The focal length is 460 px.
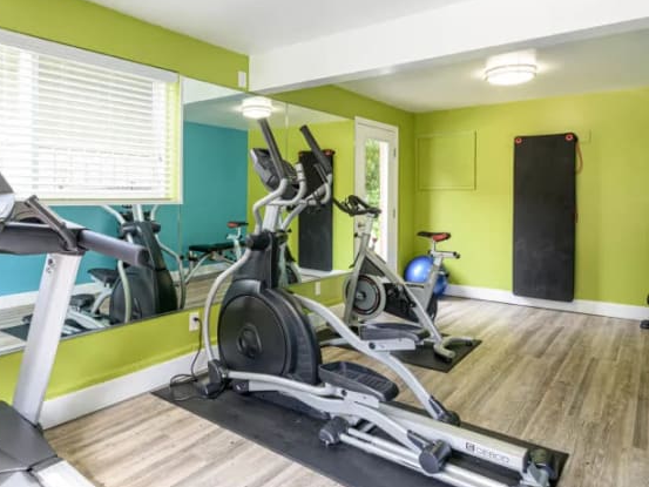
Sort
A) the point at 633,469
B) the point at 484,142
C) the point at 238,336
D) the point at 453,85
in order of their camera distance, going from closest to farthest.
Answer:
the point at 633,469 < the point at 238,336 < the point at 453,85 < the point at 484,142

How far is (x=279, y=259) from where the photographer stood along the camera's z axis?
291cm

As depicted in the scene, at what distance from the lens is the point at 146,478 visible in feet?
6.97

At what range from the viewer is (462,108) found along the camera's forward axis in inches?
232

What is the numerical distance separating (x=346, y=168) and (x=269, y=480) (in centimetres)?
332

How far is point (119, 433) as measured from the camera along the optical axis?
2487mm

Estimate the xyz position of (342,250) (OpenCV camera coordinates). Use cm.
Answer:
(16, 5, 490)

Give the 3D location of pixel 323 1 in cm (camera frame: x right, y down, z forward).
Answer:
(-1, -143, 260)

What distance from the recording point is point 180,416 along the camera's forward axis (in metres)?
2.70

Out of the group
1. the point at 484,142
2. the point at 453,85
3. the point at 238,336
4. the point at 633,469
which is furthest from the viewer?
the point at 484,142

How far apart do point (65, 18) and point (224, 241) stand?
1.80m

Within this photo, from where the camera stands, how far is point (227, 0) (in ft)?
8.33

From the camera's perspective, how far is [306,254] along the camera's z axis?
4543mm

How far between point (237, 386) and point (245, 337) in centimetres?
32

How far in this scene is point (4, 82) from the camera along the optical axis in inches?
88.5

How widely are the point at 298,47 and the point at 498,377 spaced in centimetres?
275

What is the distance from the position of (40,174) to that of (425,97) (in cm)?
411

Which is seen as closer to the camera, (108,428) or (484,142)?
(108,428)

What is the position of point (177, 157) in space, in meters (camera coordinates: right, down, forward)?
(-1.05, -0.61, 3.16)

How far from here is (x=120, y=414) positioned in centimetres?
269

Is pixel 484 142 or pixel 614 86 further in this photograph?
pixel 484 142

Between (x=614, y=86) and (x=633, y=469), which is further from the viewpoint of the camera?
(x=614, y=86)

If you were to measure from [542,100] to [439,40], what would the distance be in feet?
10.6
